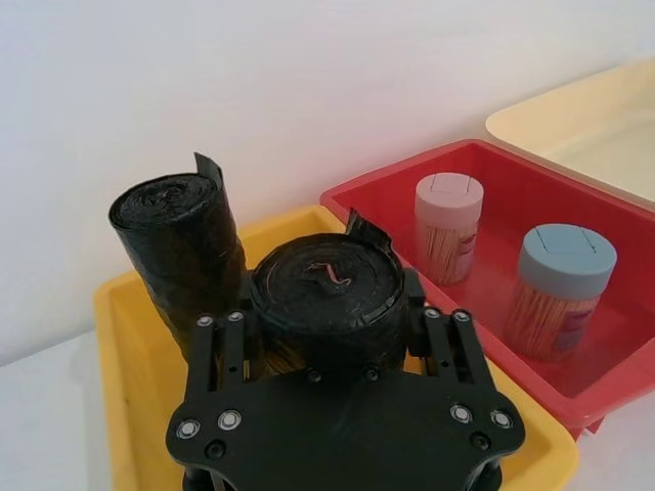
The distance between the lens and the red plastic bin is 14.7 inches.
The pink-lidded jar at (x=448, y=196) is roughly 1.9 inches across.
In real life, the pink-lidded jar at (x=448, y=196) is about 3.7 inches long.
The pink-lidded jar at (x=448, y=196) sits 12.0 inches from the camera.
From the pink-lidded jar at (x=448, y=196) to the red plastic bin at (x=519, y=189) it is 4.4 inches.
